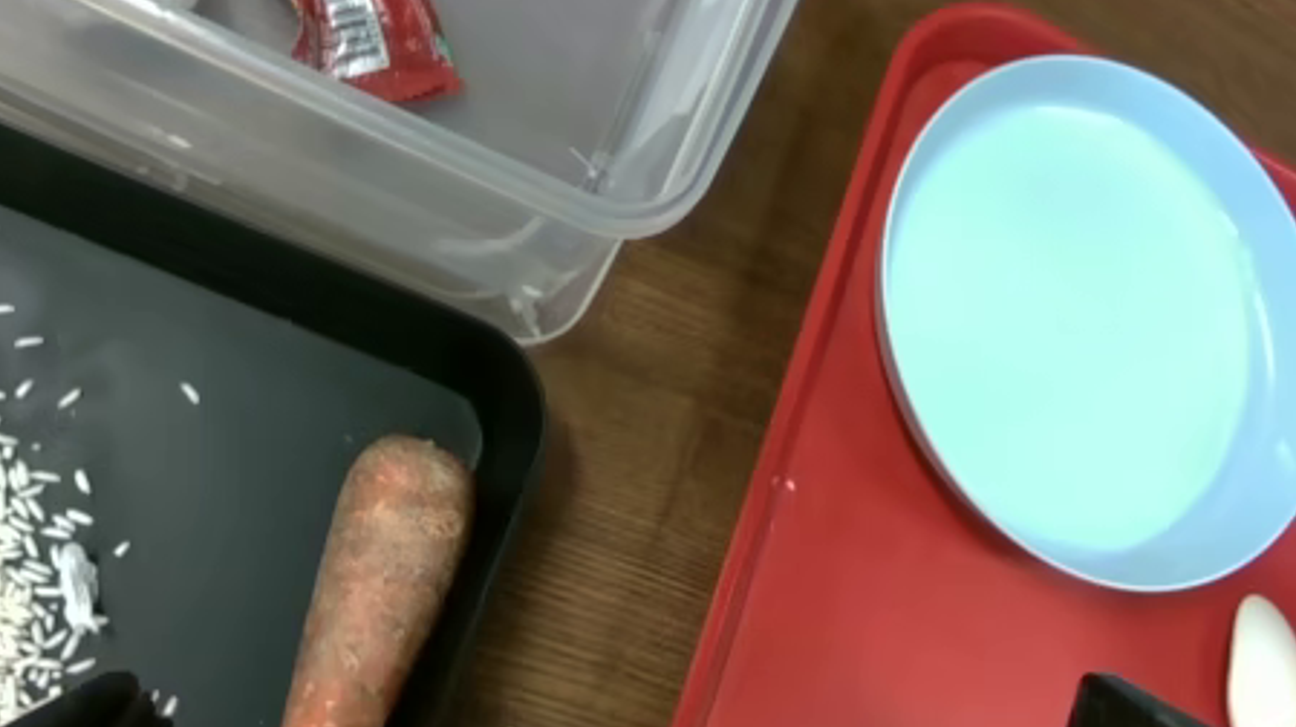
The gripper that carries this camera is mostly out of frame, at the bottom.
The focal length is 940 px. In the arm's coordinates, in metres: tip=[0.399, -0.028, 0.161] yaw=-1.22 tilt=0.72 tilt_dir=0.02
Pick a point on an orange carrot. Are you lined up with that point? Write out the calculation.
Orange carrot: at (362, 650)
Where the gripper would land, going straight down: (444, 646)
Offset right in the picture: about -0.021 m
Offset up in the picture: about -0.001 m
Picture right, in the arm's axes = (cos(yaw), sin(yaw)) = (cos(-1.22), sin(-1.22)) = (0.344, -0.939)
Picture up, in the arm's axes = (-sin(yaw), cos(yaw)) = (0.939, 0.344)
Move = offset right * picture right + offset up * picture up = -0.021 * (0.344, -0.939) + (-0.001) * (0.939, 0.344) = (-0.008, 0.019) m
New position = tip + move = (0.399, -0.028) + (-0.008, 0.019) = (0.391, -0.009) m
Length of the move = sqrt((-0.008)^2 + 0.019^2) = 0.021 m
Lined up (within 0.02 m)? 0.021 >= 0.02, so no
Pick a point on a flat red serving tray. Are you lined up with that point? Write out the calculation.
Flat red serving tray: at (847, 711)
Where the gripper would land, going straight down: (444, 646)
Offset right in the picture: about 0.124 m
Offset up in the picture: about -0.021 m
Picture right, in the arm's axes = (cos(yaw), sin(yaw)) = (cos(-1.22), sin(-1.22)) = (0.344, -0.939)
Picture up, in the arm's axes = (-sin(yaw), cos(yaw)) = (0.939, 0.344)
Move = offset right * picture right + offset up * picture up = 0.124 * (0.344, -0.939) + (-0.021) * (0.939, 0.344) = (0.023, -0.124) m
New position = tip + move = (0.399, -0.028) + (0.023, -0.124) = (0.422, -0.152) m
Length of the move = sqrt(0.023^2 + (-0.124)^2) = 0.126 m
Lined up (within 0.02 m)? 0.126 >= 0.02, so no
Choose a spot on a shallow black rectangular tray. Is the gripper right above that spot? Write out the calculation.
Shallow black rectangular tray: at (215, 362)
Where the gripper would land, going straight down: (444, 646)
Offset right in the picture: about -0.064 m
Offset up in the picture: about 0.075 m
Picture right, in the arm's axes = (cos(yaw), sin(yaw)) = (cos(-1.22), sin(-1.22)) = (0.344, -0.939)
Picture up, in the arm's axes = (-sin(yaw), cos(yaw)) = (0.939, 0.344)
Move = offset right * picture right + offset up * picture up = -0.064 * (0.344, -0.939) + 0.075 * (0.939, 0.344) = (0.048, 0.086) m
New position = tip + move = (0.399, -0.028) + (0.048, 0.086) = (0.447, 0.058) m
Length of the move = sqrt(0.048^2 + 0.086^2) = 0.098 m
Lined up (within 0.02 m)? 0.098 >= 0.02, so no
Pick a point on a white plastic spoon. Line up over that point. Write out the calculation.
White plastic spoon: at (1265, 664)
Where the gripper would land, going straight down: (444, 646)
Offset right in the picture: about 0.284 m
Offset up in the picture: about -0.010 m
Picture right, in the arm's axes = (cos(yaw), sin(yaw)) = (cos(-1.22), sin(-1.22)) = (0.344, -0.939)
Picture up, in the arm's axes = (-sin(yaw), cos(yaw)) = (0.939, 0.344)
Move = offset right * picture right + offset up * picture up = 0.284 * (0.344, -0.939) + (-0.010) * (0.939, 0.344) = (0.088, -0.270) m
New position = tip + move = (0.399, -0.028) + (0.088, -0.270) = (0.487, -0.298) m
Length of the move = sqrt(0.088^2 + (-0.270)^2) = 0.284 m
Lined up already (within 0.02 m)? 0.284 >= 0.02, so no
